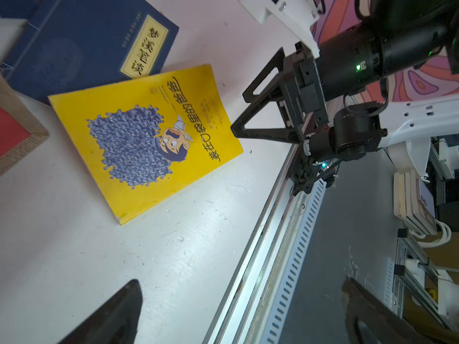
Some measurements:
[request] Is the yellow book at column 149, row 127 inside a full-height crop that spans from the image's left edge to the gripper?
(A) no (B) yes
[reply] B
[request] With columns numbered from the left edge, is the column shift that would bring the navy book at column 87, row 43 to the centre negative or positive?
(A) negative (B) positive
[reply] B
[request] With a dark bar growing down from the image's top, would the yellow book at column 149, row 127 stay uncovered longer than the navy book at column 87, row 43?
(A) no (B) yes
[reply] B
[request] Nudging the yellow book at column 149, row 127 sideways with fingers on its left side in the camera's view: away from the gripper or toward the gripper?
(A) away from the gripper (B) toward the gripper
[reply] B
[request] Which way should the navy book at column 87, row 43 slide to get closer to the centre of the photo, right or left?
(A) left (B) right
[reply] B
